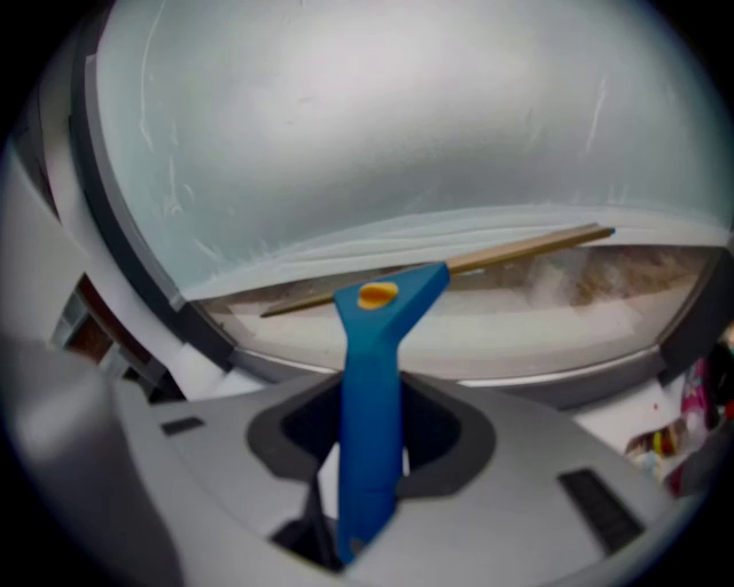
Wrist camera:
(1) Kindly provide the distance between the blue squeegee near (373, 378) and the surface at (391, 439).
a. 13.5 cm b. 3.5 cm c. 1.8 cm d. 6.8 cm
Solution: b
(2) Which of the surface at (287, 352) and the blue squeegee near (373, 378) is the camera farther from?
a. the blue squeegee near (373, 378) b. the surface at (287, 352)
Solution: b
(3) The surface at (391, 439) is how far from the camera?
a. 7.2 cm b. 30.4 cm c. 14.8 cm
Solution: a
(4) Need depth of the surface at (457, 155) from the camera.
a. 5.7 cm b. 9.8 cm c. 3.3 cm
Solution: b
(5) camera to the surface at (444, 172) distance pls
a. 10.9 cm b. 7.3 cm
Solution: a
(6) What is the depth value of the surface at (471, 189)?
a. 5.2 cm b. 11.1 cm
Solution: b
